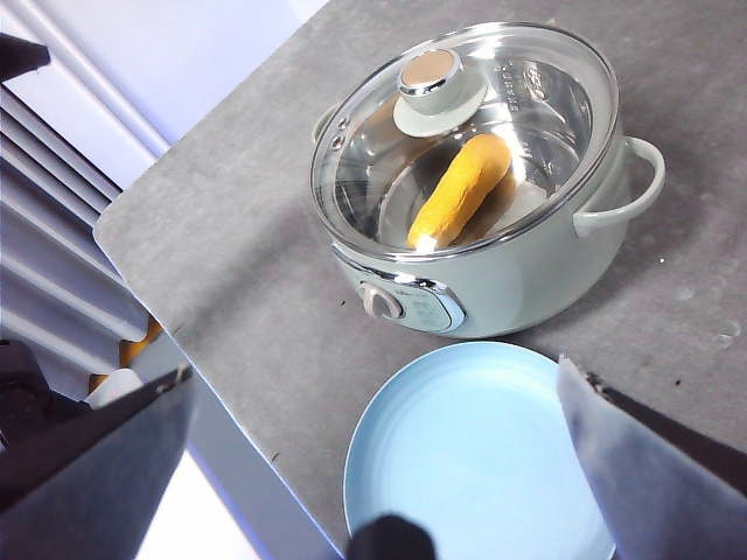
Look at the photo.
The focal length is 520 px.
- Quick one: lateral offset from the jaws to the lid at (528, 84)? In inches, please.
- Best guess: 4.7 inches right.
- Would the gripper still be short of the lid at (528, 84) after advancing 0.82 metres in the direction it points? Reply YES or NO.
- NO.
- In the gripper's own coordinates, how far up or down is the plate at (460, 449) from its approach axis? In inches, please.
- It's 7.7 inches down in the gripper's frame.
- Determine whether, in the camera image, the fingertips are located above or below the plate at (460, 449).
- In the camera image, the fingertips are above the plate at (460, 449).
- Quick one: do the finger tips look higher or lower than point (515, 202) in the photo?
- The finger tips are lower in the photo.
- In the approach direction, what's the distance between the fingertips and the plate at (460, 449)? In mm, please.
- That'd be 214 millimetres.
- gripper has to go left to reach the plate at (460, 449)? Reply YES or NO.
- NO.
